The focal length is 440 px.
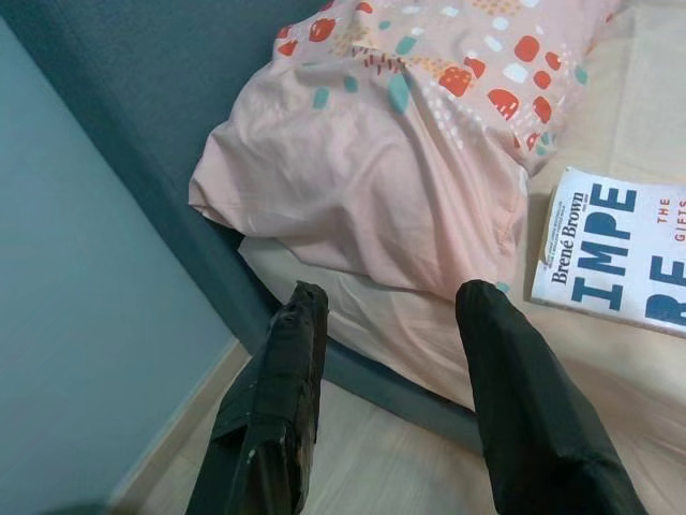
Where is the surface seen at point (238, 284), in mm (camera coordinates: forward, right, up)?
(649, -159, -43)

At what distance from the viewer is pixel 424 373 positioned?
0.502 meters

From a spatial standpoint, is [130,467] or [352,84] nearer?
[352,84]

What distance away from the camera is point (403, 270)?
0.430 metres

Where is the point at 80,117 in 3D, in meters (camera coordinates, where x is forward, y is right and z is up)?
(0.454, -0.277, 0.144)

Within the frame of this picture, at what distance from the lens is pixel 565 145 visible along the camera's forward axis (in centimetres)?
53.3

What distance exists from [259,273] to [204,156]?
17.1 centimetres

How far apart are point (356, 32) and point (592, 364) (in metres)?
0.396

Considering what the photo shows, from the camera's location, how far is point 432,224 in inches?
15.22

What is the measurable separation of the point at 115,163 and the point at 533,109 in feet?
1.497

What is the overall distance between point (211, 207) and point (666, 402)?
19.14 inches

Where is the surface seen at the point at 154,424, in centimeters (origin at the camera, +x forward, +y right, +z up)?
(75.5, -33.2, -29.2)

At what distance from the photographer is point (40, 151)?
0.447m

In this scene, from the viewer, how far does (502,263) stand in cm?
38.9

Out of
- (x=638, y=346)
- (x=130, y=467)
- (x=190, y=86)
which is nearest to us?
(x=638, y=346)

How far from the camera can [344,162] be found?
16.15 inches

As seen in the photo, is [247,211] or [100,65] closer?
[100,65]

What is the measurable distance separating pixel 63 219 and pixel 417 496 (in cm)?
65.7

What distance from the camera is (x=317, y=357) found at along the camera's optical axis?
8.9 centimetres

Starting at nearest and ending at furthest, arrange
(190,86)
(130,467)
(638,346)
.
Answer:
1. (638,346)
2. (190,86)
3. (130,467)

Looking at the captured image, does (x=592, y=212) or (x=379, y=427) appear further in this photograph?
(x=379, y=427)

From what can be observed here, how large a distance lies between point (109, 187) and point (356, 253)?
312mm

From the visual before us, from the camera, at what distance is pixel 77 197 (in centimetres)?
49.5
